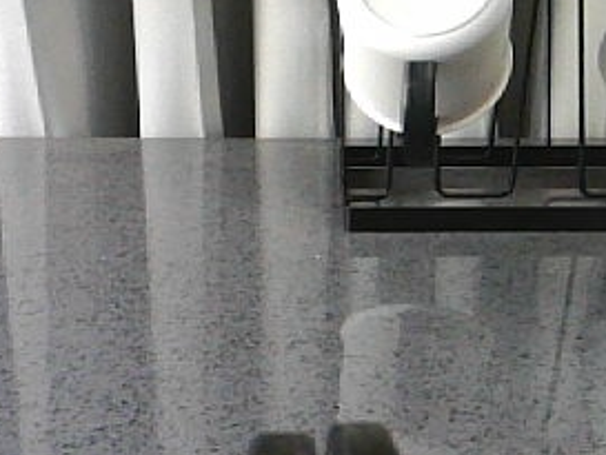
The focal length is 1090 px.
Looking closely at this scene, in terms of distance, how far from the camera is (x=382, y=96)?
1.759ft

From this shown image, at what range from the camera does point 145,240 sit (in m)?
0.576

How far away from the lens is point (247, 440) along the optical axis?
1.250 feet

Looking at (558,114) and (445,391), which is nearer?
(445,391)

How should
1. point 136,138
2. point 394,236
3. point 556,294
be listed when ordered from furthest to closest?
point 136,138 > point 394,236 > point 556,294

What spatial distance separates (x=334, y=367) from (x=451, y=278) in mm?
110

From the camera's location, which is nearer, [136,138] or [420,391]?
[420,391]

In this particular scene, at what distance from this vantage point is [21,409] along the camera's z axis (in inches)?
15.98

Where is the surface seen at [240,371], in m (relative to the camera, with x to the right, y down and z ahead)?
(-0.025, 0.057, 0.432)

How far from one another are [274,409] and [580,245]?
0.227 m

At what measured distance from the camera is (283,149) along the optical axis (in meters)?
0.737

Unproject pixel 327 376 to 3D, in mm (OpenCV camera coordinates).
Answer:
(10, 59, 427)

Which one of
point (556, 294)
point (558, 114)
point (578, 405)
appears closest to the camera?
point (578, 405)

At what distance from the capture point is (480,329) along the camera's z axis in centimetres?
46.4

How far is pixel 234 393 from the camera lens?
1.358 ft

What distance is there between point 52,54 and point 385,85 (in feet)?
1.037

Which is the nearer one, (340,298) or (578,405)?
(578,405)

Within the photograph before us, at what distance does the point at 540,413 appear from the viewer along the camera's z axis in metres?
0.396

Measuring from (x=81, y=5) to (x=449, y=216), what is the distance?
32.6 cm

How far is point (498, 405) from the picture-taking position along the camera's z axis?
0.402m

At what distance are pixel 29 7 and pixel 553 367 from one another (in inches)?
18.42

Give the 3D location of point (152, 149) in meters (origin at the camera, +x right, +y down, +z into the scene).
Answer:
(-0.103, -0.053, 0.744)

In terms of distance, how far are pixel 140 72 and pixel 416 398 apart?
0.418 metres
